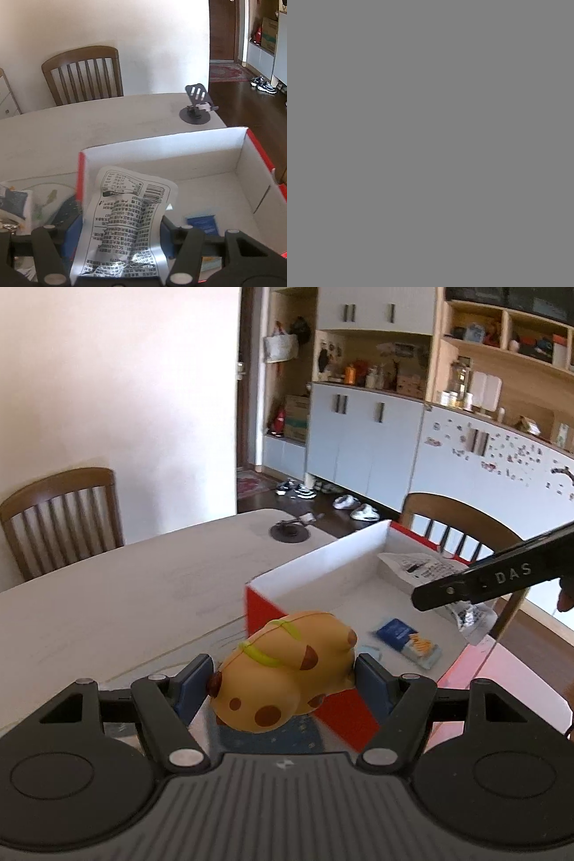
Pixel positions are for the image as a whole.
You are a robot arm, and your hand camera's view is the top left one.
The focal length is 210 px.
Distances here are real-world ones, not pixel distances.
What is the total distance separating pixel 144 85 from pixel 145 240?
1.277 metres

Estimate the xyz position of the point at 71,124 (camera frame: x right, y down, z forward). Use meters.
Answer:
(-0.196, -0.054, 0.564)

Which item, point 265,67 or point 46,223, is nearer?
point 46,223

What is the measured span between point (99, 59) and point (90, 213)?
1.167 m

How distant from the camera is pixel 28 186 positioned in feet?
1.338

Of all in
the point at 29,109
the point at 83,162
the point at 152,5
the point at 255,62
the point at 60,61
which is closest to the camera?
the point at 83,162

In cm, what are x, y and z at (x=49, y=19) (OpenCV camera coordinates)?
(-49.5, -71.1, 96.4)

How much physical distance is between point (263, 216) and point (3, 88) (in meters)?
1.396

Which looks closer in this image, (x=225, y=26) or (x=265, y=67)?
(x=265, y=67)

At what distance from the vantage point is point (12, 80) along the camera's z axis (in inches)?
45.47

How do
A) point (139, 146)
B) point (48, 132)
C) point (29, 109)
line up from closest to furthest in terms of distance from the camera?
point (139, 146) < point (48, 132) < point (29, 109)

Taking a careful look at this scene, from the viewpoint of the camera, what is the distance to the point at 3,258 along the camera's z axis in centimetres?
5.2

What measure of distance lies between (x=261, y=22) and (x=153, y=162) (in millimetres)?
2859

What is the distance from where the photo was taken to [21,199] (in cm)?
30.7

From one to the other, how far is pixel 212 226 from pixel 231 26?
120.72 inches

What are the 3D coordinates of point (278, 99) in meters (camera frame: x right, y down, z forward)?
(1.554, -0.543, 2.059)

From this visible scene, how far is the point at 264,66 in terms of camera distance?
2.285 meters

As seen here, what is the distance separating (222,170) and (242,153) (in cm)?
5.5

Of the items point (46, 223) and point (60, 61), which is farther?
point (60, 61)

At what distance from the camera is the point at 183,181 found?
39.0 cm

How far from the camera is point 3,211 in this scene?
32.3 centimetres

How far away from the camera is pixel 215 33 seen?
2.562 m

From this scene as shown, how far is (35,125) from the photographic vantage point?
1.919 ft
